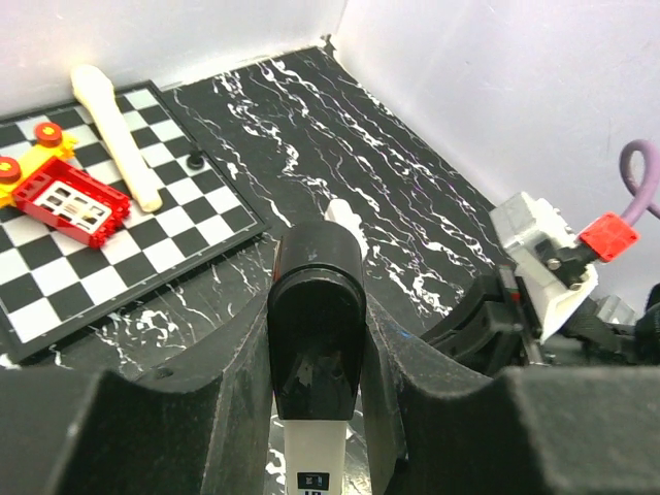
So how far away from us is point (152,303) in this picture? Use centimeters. 47 cm.
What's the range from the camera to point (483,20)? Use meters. 0.63 m.
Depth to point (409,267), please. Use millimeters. 603 mm.
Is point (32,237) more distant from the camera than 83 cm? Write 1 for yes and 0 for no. 0
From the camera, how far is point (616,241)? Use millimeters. 187 mm.
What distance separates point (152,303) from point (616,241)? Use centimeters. 44 cm.
